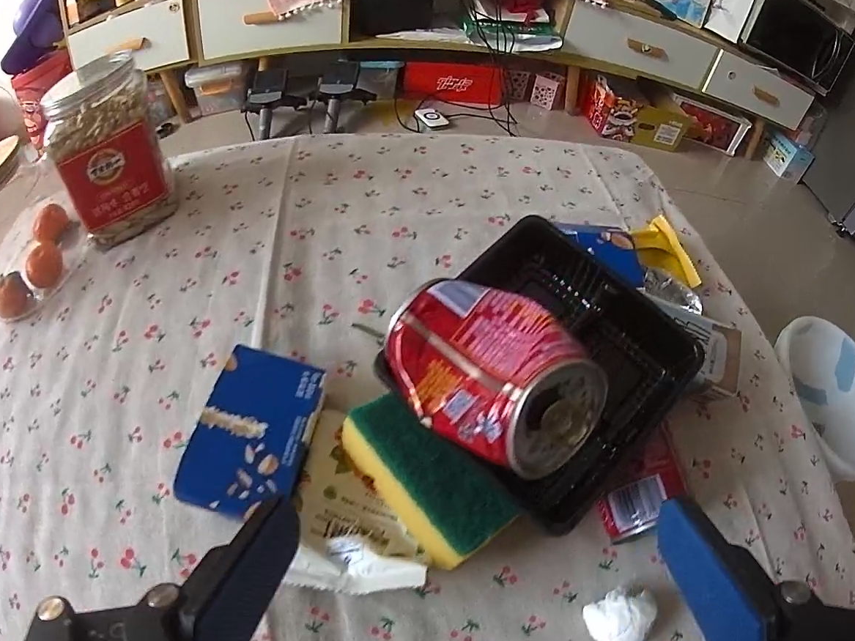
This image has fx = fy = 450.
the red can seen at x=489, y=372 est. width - 6.3 cm
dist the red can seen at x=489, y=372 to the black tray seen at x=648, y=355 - 9.7 cm
